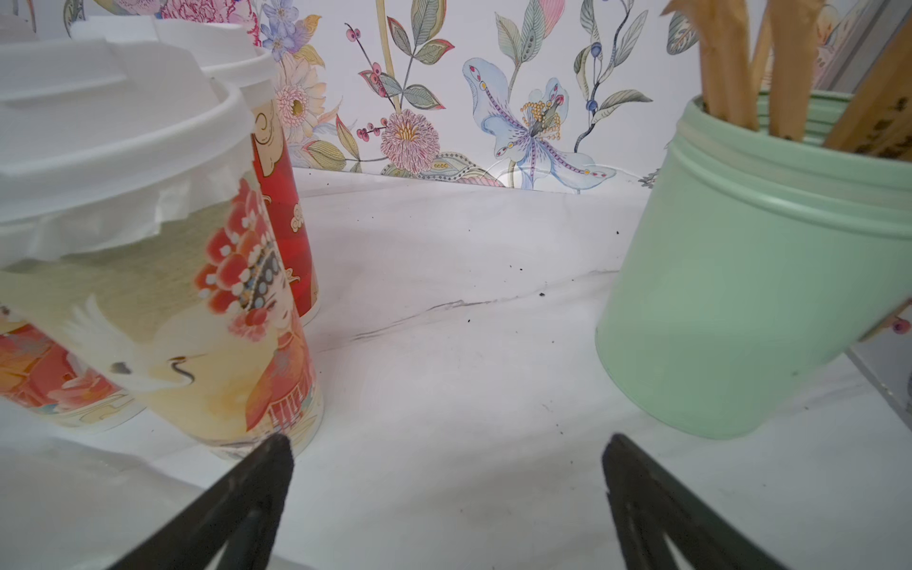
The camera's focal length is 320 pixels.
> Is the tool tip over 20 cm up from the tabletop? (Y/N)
N
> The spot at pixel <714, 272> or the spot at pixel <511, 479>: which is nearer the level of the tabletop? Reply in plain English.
The spot at pixel <511, 479> is lower.
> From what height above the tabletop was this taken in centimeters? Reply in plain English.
It's 19.2 cm up.
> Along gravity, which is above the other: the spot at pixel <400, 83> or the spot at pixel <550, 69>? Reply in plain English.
It's the spot at pixel <550, 69>.
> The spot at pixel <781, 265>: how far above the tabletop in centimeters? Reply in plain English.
Its height is 11.0 cm.
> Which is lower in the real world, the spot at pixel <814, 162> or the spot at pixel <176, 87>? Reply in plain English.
It's the spot at pixel <814, 162>.
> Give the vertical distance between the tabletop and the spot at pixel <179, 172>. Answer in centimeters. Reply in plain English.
Its height is 16.0 cm.
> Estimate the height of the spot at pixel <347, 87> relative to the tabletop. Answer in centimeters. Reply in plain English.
It's 9.2 cm up.
